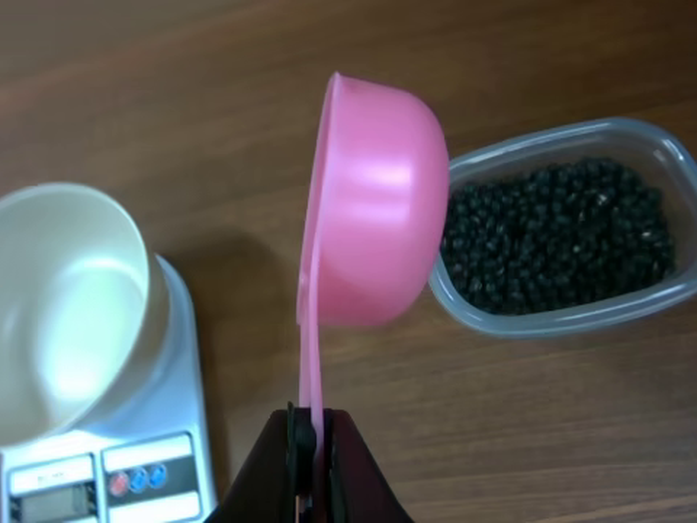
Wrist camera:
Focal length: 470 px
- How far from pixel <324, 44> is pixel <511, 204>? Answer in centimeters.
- 25.6 cm
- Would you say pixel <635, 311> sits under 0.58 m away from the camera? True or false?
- true
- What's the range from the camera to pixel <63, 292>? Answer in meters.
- 0.341 m
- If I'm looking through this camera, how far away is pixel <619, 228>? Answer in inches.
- 11.8 in
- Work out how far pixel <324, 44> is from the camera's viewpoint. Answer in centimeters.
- 45.2 cm
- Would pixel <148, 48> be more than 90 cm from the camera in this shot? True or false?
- false
